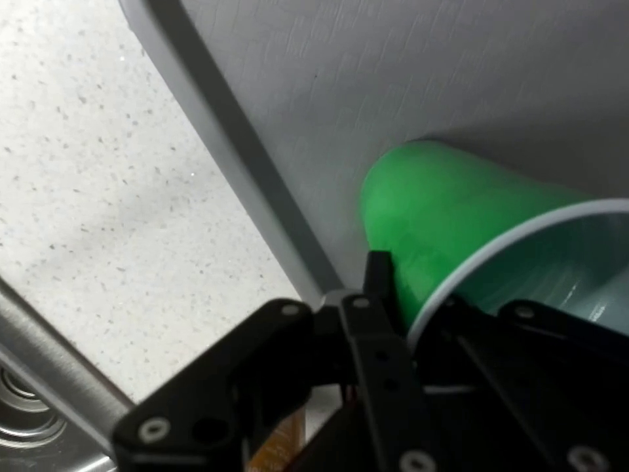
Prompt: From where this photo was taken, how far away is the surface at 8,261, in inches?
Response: 10.0 inches, roughly.

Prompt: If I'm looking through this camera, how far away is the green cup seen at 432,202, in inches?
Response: I'd say 5.9 inches.

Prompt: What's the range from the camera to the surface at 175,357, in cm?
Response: 28.5 centimetres, roughly.

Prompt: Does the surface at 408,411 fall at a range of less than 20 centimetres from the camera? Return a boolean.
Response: True

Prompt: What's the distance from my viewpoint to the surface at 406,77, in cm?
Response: Roughly 21.7 centimetres from the viewpoint.

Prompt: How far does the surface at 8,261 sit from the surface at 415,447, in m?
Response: The distance is about 0.258 metres.

